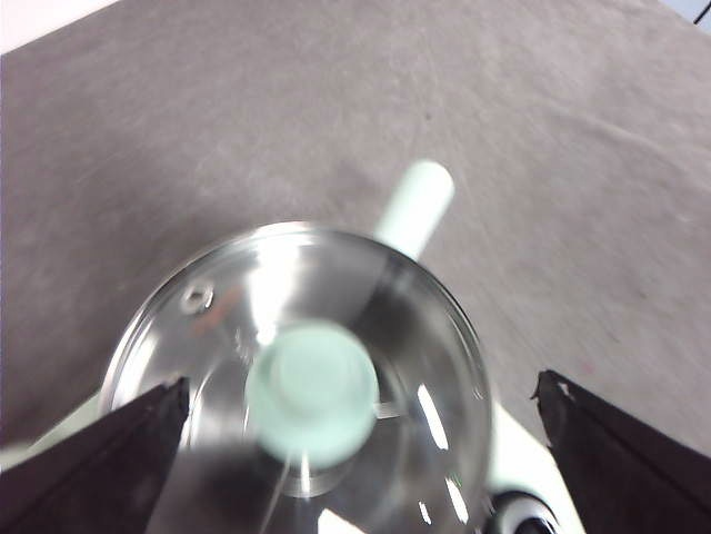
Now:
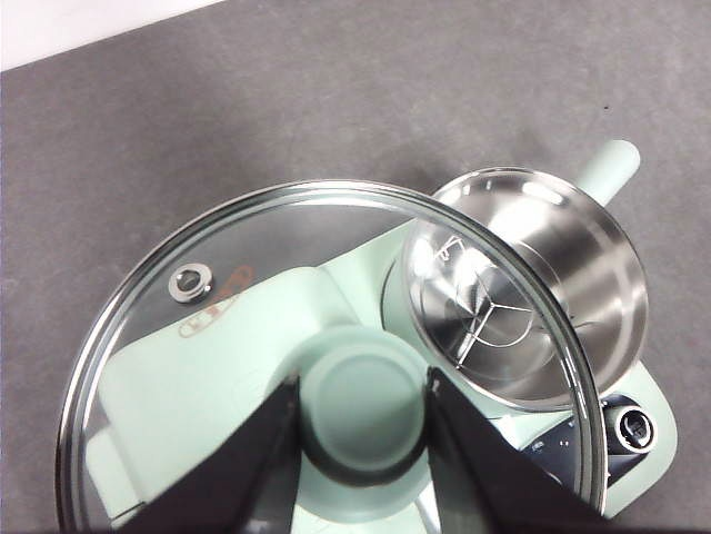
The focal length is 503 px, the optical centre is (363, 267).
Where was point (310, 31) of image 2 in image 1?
[49, 104]
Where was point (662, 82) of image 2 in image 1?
[483, 75]
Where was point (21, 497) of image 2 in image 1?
out of view
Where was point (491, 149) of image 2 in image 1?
[304, 195]
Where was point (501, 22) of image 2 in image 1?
[289, 47]
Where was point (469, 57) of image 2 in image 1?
[258, 93]
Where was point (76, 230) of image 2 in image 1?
out of view
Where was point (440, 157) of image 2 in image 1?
[240, 220]
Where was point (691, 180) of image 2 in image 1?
[538, 175]
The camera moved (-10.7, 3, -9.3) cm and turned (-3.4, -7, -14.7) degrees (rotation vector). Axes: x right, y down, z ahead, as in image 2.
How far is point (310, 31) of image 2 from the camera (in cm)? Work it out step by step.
Match in image 1: (49, 104)
Lens distortion: small
Without the rotation = (49, 104) rotated by (3.4, 7, 14.7) degrees = (174, 17)
Parallax in x = 174 - 310 = -136 px
Pixels from centre = 174 - 363 = -189 px
Depth = (focal length * move right - pixels from centre * move ahead) / parallax = (503 * (-10.7) - (-189) * (-9.3)) / (-136) = (-5382.1 - 1757.7) / (-136) = -7139.8 / (-136) = 52.5 cm
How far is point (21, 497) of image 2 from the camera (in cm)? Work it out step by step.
Match in image 1: out of view, so can't triangulate
Depth ≈ 35.6 cm
